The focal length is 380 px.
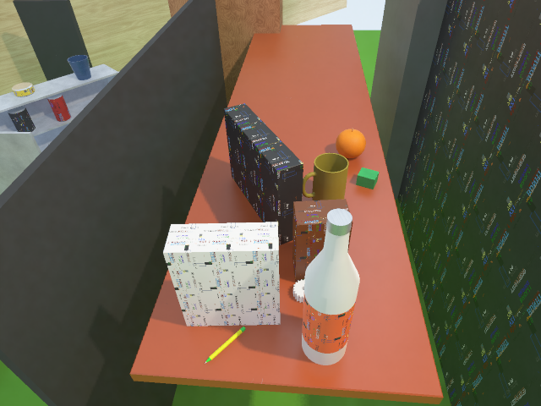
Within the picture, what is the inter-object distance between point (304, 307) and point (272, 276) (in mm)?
68

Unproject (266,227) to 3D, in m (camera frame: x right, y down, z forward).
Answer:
(-0.006, 0.037, 0.585)

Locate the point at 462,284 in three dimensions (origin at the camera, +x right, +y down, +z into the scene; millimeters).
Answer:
(667, 283, 1309)

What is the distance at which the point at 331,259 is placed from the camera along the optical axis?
48.3cm

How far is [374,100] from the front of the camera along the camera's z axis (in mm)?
2471

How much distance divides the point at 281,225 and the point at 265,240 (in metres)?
0.227

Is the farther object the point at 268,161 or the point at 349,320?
the point at 268,161

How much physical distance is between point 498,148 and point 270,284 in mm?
881

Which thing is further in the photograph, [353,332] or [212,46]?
[212,46]

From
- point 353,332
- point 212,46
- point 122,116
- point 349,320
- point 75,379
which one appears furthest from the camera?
point 212,46

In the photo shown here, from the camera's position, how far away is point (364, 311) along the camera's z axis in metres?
0.697

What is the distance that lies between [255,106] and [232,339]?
2.891 feet

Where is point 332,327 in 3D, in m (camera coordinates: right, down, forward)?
(0.090, 0.181, 0.547)

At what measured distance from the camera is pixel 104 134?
86.2 centimetres

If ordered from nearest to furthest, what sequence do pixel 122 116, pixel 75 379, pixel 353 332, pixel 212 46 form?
pixel 353 332 < pixel 75 379 < pixel 122 116 < pixel 212 46

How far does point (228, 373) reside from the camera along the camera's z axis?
0.618m

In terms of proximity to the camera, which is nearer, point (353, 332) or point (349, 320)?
point (349, 320)

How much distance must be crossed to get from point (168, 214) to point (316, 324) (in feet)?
2.834

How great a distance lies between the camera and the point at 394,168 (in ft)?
6.848

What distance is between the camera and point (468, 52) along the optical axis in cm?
132.7

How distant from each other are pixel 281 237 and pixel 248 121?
265 millimetres

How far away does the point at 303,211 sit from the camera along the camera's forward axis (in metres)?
0.668

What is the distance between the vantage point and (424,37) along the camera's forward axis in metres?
1.628
